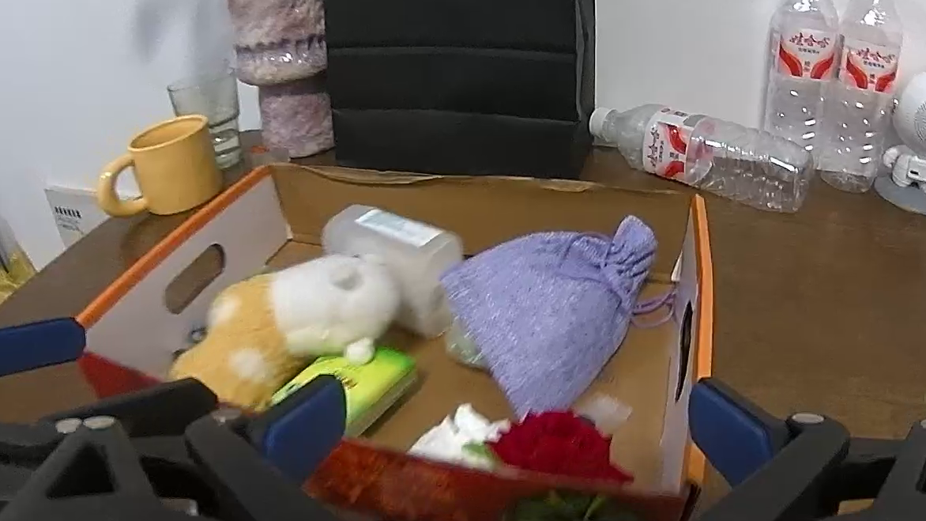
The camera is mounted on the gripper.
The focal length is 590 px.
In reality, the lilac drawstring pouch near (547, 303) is 8.4 cm wide.
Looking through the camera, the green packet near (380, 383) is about 28.7 cm away.
